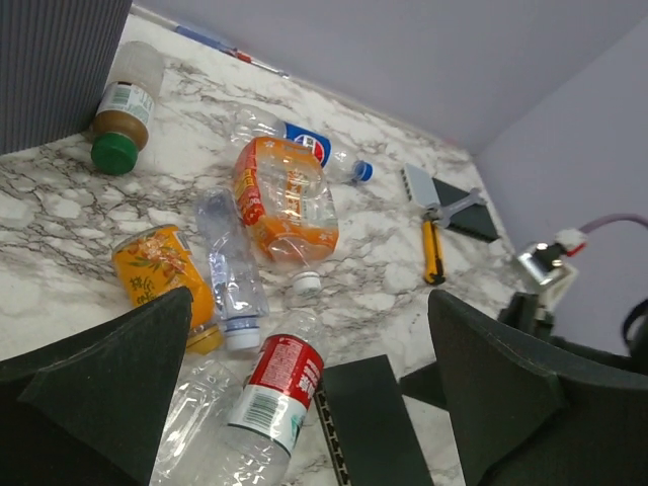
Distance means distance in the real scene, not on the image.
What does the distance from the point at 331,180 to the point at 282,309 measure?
0.811ft

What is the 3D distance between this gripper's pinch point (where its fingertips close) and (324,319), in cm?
32.8

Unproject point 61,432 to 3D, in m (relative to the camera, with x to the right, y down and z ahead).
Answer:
(-0.052, 0.036, 0.076)

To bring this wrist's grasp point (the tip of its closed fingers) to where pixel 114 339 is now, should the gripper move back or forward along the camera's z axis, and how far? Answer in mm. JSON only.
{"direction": "back", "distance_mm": 54}

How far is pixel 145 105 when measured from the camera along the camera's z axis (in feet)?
1.369

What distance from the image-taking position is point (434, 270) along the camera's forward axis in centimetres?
61.8

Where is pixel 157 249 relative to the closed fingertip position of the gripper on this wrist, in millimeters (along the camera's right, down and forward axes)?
(-134, -17, 178)

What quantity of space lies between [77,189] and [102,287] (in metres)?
0.105

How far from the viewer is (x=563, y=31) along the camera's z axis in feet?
2.436

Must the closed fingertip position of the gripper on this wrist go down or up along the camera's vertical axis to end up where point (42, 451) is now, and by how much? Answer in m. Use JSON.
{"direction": "down", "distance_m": 0.018}

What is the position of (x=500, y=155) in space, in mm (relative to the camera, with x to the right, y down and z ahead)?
(422, -225, 962)

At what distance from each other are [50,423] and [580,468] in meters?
0.094

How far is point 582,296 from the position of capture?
0.766 metres

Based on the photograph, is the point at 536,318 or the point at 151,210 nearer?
the point at 536,318

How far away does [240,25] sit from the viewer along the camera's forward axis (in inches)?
24.82

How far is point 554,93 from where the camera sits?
869 mm

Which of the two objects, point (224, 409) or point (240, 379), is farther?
point (240, 379)

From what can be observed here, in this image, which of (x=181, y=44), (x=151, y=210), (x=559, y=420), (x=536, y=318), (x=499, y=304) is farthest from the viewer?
(x=499, y=304)

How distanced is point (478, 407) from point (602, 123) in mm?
898

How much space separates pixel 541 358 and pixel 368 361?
374 mm

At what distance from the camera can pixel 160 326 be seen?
122 mm

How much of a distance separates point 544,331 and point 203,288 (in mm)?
278

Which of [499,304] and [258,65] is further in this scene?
[499,304]

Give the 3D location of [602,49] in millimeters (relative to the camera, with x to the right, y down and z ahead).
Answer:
(556, -401, 791)

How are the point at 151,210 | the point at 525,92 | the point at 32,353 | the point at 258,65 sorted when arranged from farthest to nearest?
the point at 525,92 > the point at 258,65 > the point at 151,210 > the point at 32,353

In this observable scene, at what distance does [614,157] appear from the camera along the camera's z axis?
756 mm

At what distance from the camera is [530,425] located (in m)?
0.076
